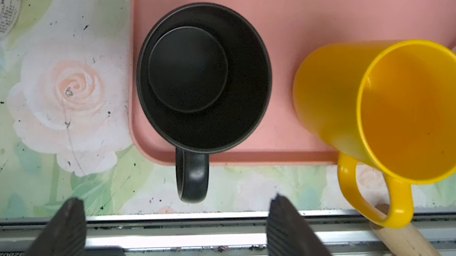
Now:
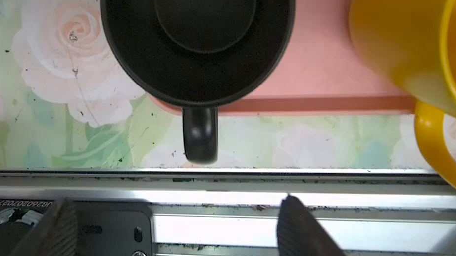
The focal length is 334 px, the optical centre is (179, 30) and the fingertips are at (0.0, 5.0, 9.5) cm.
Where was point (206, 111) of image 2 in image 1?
[199, 158]
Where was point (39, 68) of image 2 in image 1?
[32, 119]
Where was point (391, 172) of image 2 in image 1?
[320, 214]
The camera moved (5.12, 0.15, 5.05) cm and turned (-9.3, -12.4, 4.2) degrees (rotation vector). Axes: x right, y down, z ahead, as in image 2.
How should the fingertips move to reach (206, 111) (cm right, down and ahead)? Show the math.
Same point in image 1: (199, 158)
Lens distortion: small
Without the rotation = (199, 158) rotated by (9.3, 12.4, -4.2) degrees = (278, 98)
Parallax in x = 278 − 206 = 72 px
Pixels from centre = 278 − 179 = 99 px
Depth = (focal length × move right − pixels from centre × move ahead) / parallax = (334 × 5.12 − 99 × 5.05) / 72 = (1710.08 − 499.95) / 72 = 1210.13 / 72 = 16.8 cm
Right of the camera ≈ 1.4 cm
Down from the camera ≈ 3.9 cm
From the fingertips = (right, down, depth) − fingertips = (1.4, 3.9, 16.8) − (0.0, 5.0, 9.5) = (1.4, -1.1, 7.3) cm
Would closing now pinch that exact spot? no
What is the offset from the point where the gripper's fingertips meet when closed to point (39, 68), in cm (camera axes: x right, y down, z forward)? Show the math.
Same point in image 1: (32, 119)
Lens distortion: small
Without the rotation = (32, 119) rotated by (9.3, 12.4, -4.2) degrees = (119, 66)
Parallax in x = 119 − 39 = 80 px
Pixels from centre = 119 − 179 = -60 px
Depth = (focal length × move right − pixels from centre × move ahead) / parallax = (334 × 5.12 − (-60) × 5.05) / 80 = (1710.08 − (-303)) / 80 = 2013.08 / 80 = 25.2 cm
Right of the camera ≈ -10.4 cm
Down from the camera ≈ 2.7 cm
From the fingertips = (right, down, depth) − fingertips = (-10.4, 2.7, 25.2) − (0.0, 5.0, 9.5) = (-10.4, -2.3, 15.7) cm
Would closing now pinch that exact spot? no
